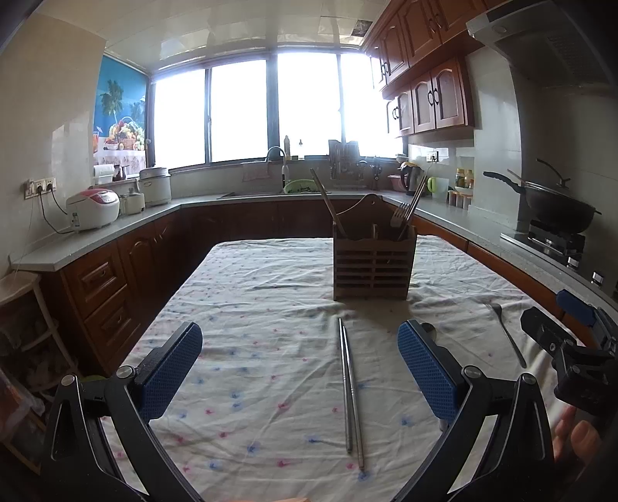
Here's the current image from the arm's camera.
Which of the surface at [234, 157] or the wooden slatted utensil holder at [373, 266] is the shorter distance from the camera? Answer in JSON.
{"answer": "wooden slatted utensil holder at [373, 266]"}

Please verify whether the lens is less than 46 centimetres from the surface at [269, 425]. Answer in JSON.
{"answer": true}

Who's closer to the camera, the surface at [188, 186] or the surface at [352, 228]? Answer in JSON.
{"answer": "surface at [352, 228]"}

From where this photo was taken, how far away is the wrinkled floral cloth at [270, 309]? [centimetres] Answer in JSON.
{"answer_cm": 40.4}

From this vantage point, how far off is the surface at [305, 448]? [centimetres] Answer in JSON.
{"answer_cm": 16.7}

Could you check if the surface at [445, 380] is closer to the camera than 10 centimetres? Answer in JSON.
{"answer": true}

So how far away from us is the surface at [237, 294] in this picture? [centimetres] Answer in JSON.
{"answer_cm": 45.2}

